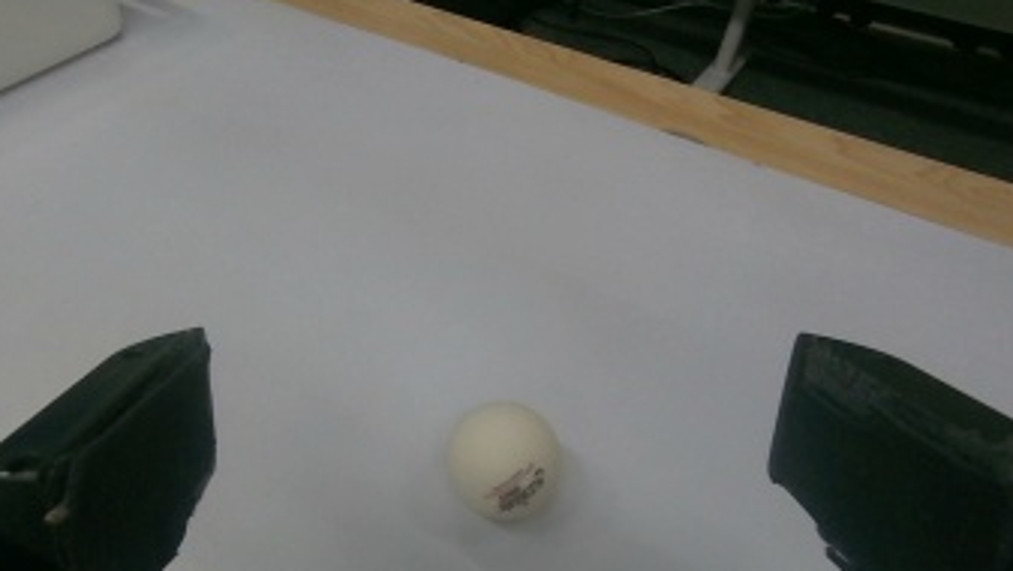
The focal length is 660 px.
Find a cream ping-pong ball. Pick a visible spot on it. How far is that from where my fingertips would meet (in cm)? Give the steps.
Where the fingertips would meet: pixel (477, 365), depth ≈ 11.2 cm
Cream ping-pong ball: pixel (503, 443), depth ≈ 21.5 cm
Forward = object depth - fingertip depth = 21.5 - 11.2 = 10.3 cm
Right of the fingertips ≈ 1.7 cm
Down from the fingertips ≈ 3.2 cm
Straight-line distance = sqrt(forward^2 + right^2 + down^2) = sqrt(10.3^2 + 1.7^2 + 3.2^2) = 10.9 cm
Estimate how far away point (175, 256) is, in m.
0.321
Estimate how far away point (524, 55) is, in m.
0.493
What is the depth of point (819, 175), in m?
0.403
